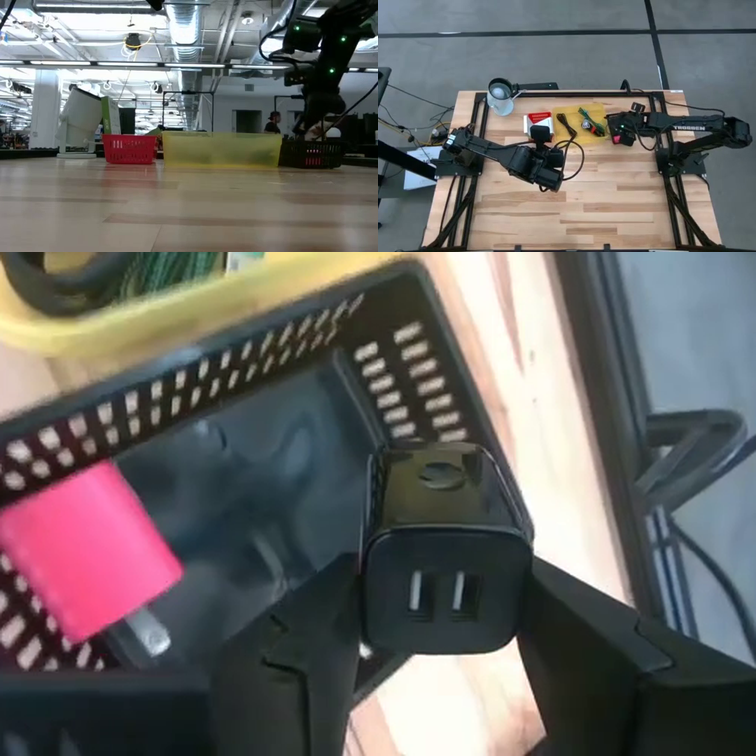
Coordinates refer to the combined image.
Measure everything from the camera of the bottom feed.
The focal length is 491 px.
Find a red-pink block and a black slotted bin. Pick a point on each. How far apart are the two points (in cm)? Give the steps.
Red-pink block: pixel (84, 568), depth ~ 12.5 cm
Black slotted bin: pixel (209, 364), depth ~ 13.0 cm
Offset in the image plane ~ 6.2 cm
Depth offset = 13.0 - 12.5 = 0.5 cm
Total distance = sqrt(offset in the image plane**2 + depth offset**2) = sqrt(6.2**2 + 0.5**2) = 6.2 cm
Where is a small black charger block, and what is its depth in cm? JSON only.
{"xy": [438, 500], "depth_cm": 9.6}
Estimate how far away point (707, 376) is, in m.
1.95
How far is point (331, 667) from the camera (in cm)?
7.3
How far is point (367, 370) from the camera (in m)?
0.20
